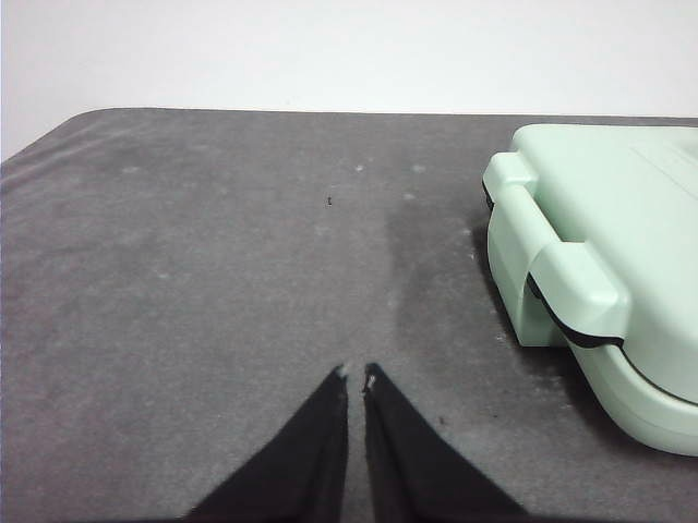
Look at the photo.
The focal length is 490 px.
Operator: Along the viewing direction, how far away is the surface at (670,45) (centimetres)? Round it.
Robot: approx. 66 centimetres
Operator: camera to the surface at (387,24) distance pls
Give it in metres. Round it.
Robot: approx. 0.64 metres
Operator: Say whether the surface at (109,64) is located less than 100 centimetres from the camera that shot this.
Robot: yes
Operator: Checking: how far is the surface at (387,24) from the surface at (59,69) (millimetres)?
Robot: approx. 436 millimetres
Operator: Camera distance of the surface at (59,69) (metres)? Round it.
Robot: approx. 0.66 metres
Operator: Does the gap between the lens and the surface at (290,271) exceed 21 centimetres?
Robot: yes
